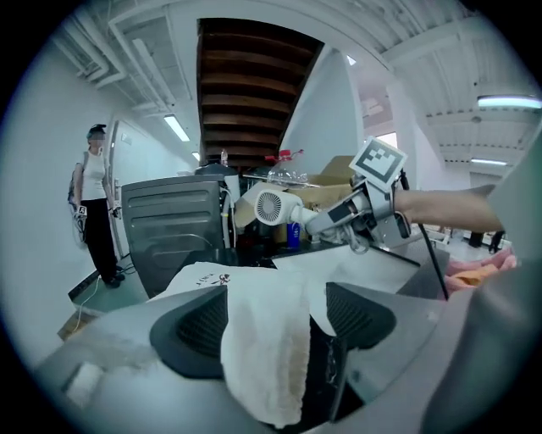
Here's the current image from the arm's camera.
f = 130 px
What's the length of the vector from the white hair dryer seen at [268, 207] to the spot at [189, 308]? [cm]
Roughly 21.0 centimeters.
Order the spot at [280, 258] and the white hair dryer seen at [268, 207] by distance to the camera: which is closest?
That would be the white hair dryer seen at [268, 207].
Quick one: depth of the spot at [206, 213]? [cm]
Around 53.2 centimeters.
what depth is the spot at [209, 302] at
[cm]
Roughly 6.3 centimeters from the viewpoint.
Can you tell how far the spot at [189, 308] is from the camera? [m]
0.049 meters from the camera.
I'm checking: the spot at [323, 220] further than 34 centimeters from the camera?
no
